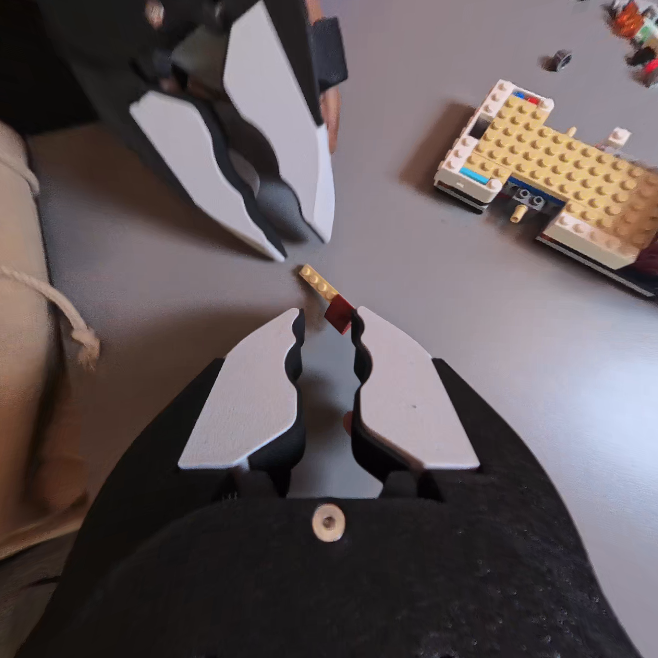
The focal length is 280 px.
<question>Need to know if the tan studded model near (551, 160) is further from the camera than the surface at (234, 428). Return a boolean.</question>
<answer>True</answer>
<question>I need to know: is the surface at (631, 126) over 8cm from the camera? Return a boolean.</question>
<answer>True</answer>
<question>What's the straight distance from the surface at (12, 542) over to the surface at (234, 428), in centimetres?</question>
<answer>Around 21.9cm.</answer>
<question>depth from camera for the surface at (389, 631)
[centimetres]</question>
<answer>Around 3.8cm.</answer>
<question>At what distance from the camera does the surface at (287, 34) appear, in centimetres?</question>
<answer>Around 9.9cm.</answer>
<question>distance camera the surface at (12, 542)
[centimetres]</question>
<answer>Around 16.7cm.</answer>
